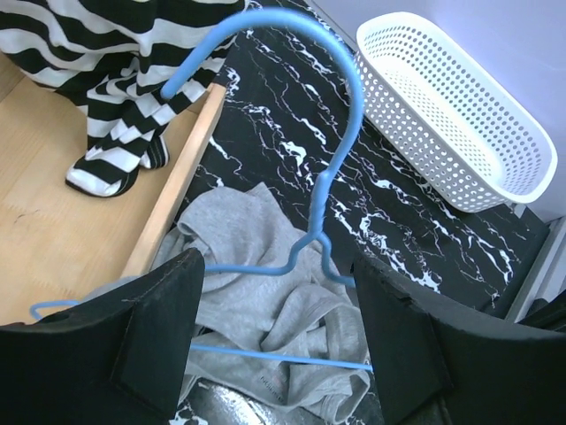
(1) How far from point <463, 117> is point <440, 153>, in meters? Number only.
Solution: 0.221
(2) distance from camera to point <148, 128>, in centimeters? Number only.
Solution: 33.1
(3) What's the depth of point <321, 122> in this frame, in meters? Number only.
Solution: 0.524
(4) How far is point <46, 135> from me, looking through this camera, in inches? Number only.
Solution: 14.8
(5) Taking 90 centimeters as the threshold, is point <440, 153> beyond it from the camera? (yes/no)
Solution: No.
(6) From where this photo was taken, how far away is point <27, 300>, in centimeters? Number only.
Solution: 30.9
